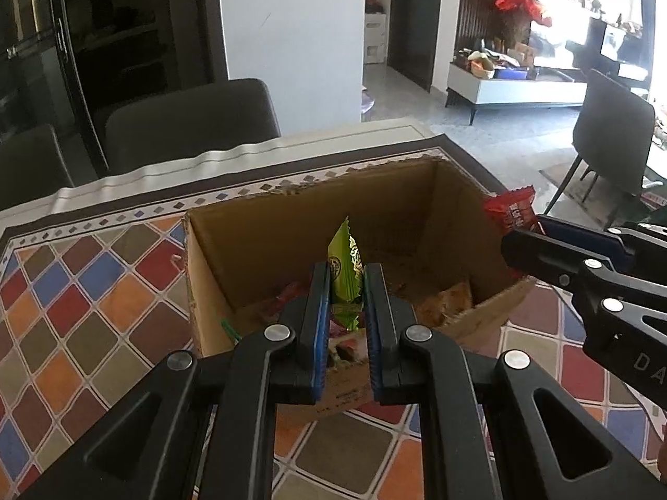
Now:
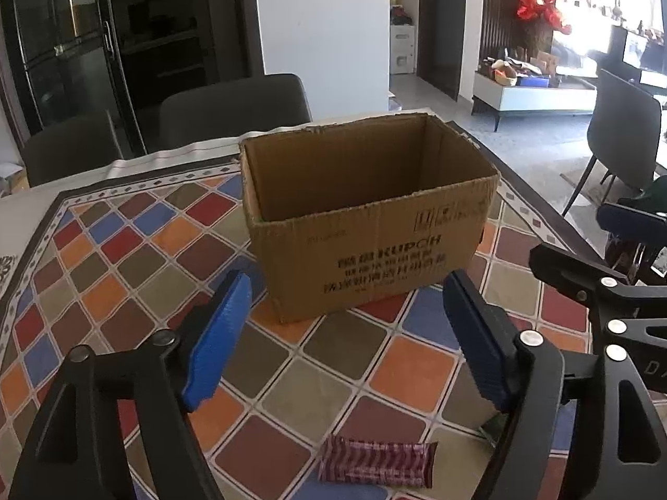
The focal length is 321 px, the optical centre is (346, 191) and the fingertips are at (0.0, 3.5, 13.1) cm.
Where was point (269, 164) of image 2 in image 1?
[226, 233]
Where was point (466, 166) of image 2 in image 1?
[484, 231]
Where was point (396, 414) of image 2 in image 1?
out of view
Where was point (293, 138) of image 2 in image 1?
[256, 203]
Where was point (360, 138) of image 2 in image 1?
[344, 198]
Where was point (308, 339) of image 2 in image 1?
[299, 450]
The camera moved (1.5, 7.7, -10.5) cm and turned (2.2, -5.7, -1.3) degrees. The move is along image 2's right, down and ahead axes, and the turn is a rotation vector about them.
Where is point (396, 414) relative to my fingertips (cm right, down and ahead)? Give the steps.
Match in image 1: out of view, so can't triangulate
Depth ≈ 23.9 cm
Right of the camera ≈ 4.6 cm
Down from the camera ≈ 20.4 cm
Offset = (right, down, depth) - fingertips = (4.6, 20.4, 23.9) - (0.0, 3.5, 13.1) = (4.6, 16.9, 10.8) cm
Would the fingertips close on that exact spot? no
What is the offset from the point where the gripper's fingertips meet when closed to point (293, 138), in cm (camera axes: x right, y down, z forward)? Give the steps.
Match in image 1: (256, 203)
Lens distortion: small
With the camera's turn undone = (256, 203) rotated by (-2.2, 5.7, 1.3) degrees = (289, 213)
Parallax in y = 213 - 138 = 75 px
Pixels from centre = 213 - 191 = 22 px
Depth = (focal length · move down - pixels from centre · move ahead) / parallax = (321 · 7.7 - 22 · (-10.5)) / 75 = (2471.7 - (-231)) / 75 = 2702.7 / 75 = 36.0 cm
Right of the camera = (x - centre x) · depth / focal length = (293 - 346) · 36.0 / 321 = -5.9 cm
Down from the camera = (y - centre y) · depth / focal length = (138 - 191) · 36.0 / 321 = -5.9 cm
Offset = (right, down, depth) - fingertips = (-5.9, -5.9, 36.0) - (0.0, 3.5, 13.1) = (-5.9, -9.4, 22.9) cm
Would the fingertips close on that exact spot? no
